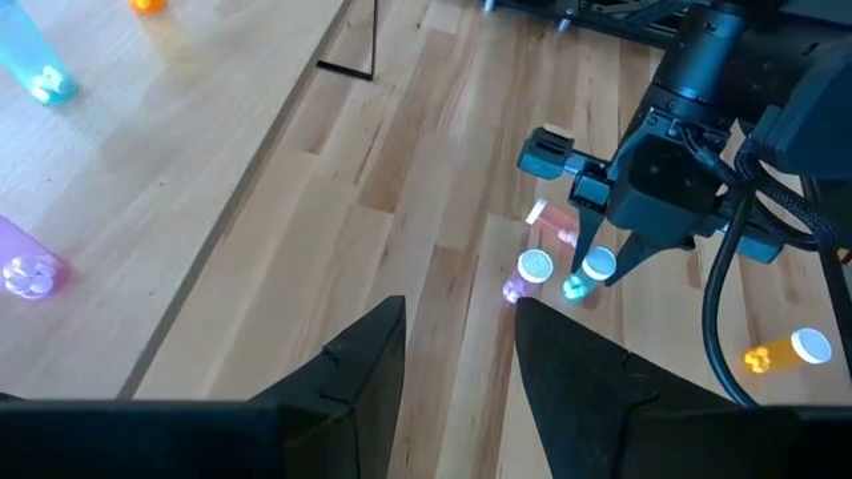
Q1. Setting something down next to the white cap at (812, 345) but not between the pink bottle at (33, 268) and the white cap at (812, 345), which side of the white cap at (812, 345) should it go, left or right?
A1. right

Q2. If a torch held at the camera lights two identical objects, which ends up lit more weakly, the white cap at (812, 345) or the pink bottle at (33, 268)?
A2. the white cap

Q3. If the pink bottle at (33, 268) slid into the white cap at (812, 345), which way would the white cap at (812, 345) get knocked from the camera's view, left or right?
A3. right

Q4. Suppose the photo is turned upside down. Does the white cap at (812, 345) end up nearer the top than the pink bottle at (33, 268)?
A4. yes

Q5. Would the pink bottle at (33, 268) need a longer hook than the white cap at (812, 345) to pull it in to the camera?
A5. no

